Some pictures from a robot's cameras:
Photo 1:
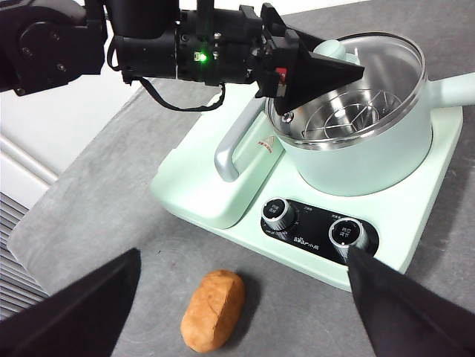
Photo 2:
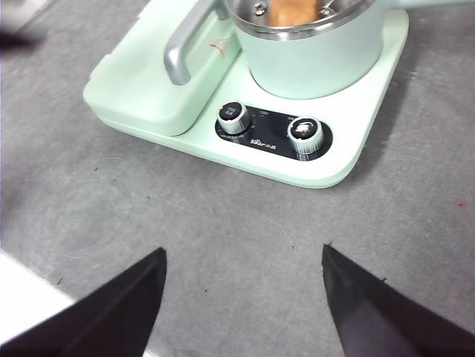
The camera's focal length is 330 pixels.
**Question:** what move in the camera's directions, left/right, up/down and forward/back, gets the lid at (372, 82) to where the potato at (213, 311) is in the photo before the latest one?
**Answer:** 0.169 m left; 0.247 m down; 0.009 m forward

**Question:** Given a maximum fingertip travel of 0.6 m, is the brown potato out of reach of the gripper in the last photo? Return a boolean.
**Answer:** false

